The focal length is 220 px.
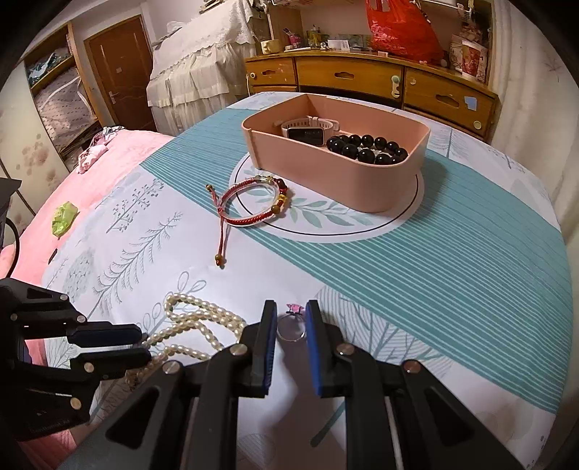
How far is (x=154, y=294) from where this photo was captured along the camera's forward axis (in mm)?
153

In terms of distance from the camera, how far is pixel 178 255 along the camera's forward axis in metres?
0.17

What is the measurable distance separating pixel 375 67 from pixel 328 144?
72.3 centimetres

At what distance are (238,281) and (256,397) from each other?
9.4 centimetres

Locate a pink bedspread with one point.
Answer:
[72,203]

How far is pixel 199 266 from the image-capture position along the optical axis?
6.41 inches

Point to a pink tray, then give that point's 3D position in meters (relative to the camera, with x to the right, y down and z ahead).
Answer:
(337,181), at (0.036, -0.053, 0.165)

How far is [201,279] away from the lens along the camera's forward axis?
0.510 ft

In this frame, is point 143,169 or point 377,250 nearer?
point 377,250

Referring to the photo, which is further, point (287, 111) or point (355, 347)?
point (287, 111)

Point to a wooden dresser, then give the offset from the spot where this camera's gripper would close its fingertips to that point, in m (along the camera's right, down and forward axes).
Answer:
(362,80), offset (0.277, -0.688, 0.509)

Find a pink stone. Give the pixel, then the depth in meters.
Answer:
[291,325], 0.127 meters

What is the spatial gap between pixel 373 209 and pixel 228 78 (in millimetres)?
1299

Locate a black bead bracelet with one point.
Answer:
(366,148)

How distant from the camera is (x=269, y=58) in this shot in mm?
775

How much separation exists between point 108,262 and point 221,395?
22.5cm

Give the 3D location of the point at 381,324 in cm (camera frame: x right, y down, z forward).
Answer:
(5.4, 4.5, 11.9)

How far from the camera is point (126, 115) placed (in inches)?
81.06

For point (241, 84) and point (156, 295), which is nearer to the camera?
point (156, 295)

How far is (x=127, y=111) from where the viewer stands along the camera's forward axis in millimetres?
2043

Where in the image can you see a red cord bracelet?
(253, 203)

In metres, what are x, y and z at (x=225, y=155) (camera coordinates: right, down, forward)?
(-0.085, -0.122, 0.263)

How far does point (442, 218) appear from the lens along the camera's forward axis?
15.8 cm
